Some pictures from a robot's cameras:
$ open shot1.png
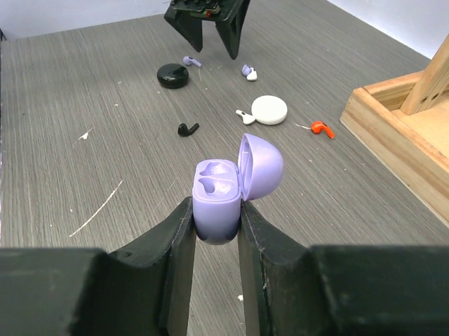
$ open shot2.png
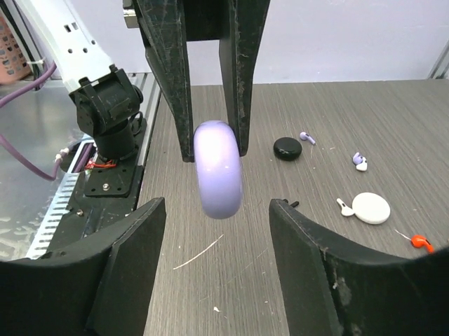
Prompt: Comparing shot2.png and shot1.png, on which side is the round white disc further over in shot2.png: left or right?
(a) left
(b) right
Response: (b) right

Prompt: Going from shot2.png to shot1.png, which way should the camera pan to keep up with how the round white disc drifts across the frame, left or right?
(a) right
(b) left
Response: (b) left

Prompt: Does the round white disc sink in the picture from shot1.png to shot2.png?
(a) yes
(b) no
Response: (a) yes

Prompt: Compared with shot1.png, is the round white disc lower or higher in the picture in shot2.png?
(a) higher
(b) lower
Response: (b) lower

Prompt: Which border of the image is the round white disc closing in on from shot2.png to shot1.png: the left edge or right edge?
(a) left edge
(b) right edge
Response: (a) left edge

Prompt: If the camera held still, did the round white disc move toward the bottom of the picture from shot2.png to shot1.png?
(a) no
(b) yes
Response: (a) no

